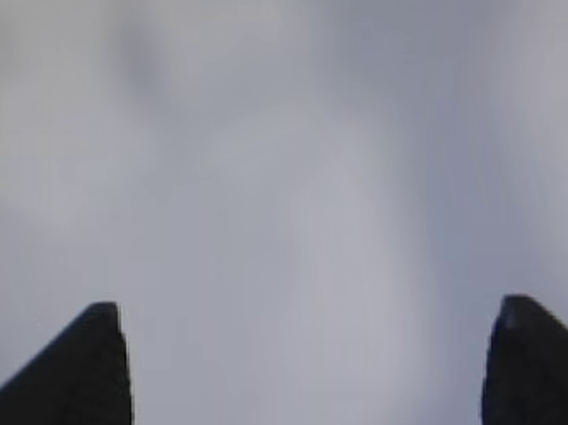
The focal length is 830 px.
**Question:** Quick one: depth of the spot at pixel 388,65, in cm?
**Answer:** The spot at pixel 388,65 sits about 30.2 cm away.

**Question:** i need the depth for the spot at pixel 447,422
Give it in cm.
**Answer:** It's about 33.0 cm away.

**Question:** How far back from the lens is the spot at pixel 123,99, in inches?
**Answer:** Approximately 12.5 in.

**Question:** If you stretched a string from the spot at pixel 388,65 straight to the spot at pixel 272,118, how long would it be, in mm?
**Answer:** Roughly 47 mm.

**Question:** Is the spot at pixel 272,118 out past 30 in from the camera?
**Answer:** No.

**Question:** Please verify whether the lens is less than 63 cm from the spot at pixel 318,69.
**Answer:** Yes.

